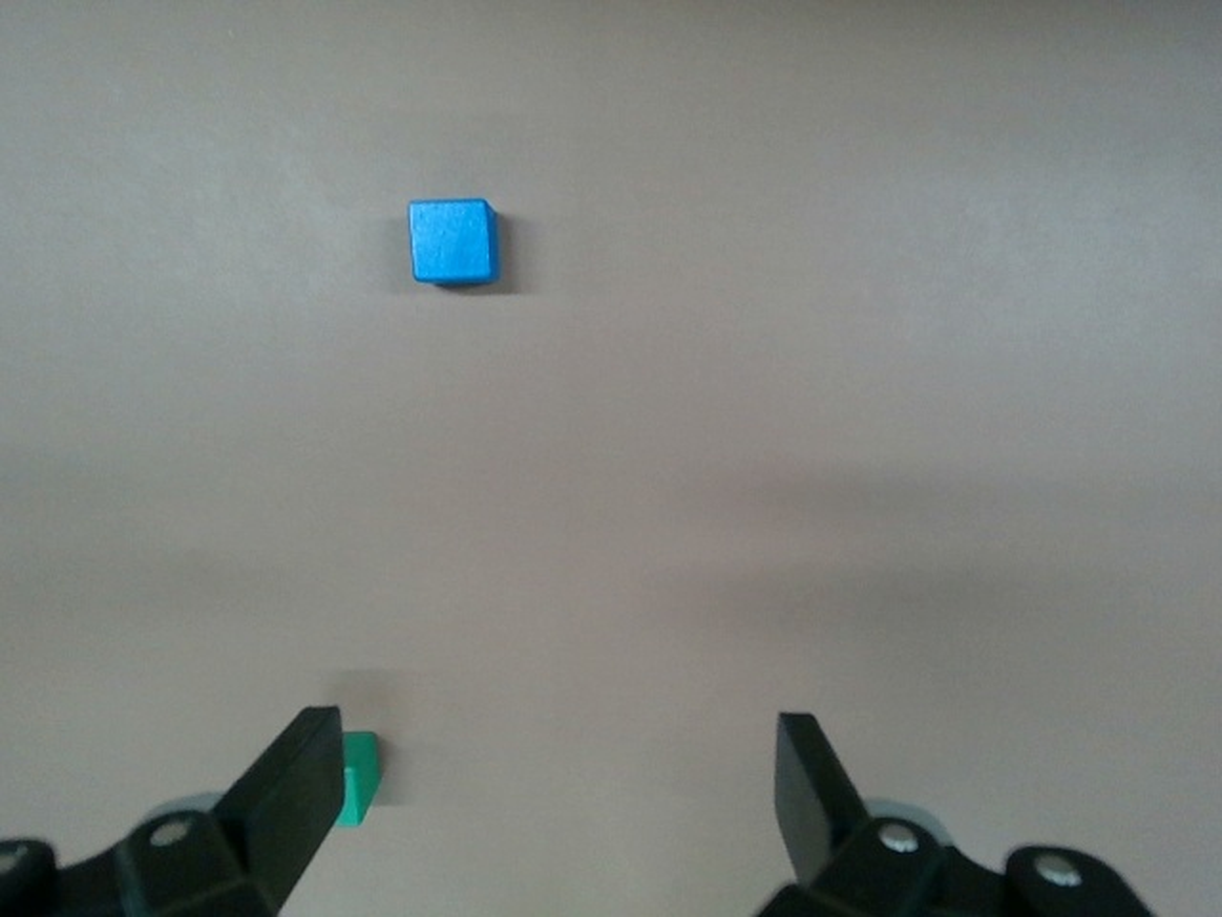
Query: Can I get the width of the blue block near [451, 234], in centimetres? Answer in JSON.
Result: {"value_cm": 5.4}
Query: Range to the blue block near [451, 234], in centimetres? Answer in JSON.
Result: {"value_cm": 46.3}
